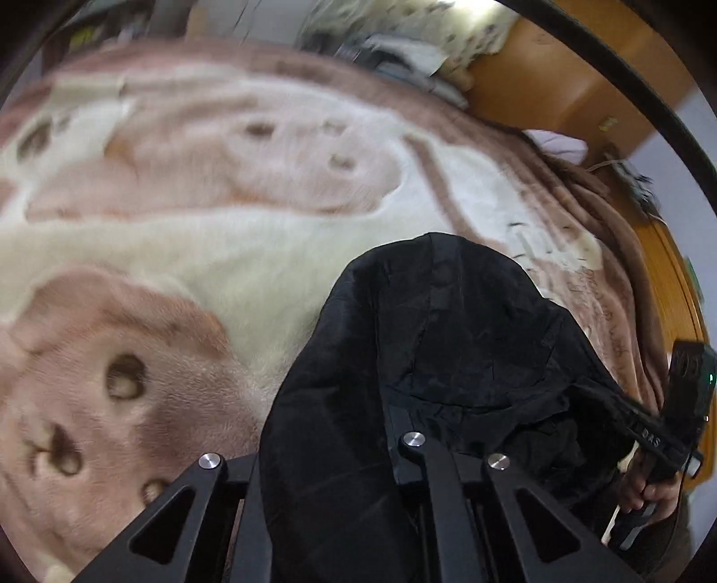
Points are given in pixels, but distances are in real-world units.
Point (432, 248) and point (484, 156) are 513 mm apart.
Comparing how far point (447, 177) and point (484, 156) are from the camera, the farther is point (484, 156).
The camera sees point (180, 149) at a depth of 211 mm.
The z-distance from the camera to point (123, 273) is 147 mm.
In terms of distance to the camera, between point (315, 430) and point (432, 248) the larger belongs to point (432, 248).
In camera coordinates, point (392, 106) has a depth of 453 mm.
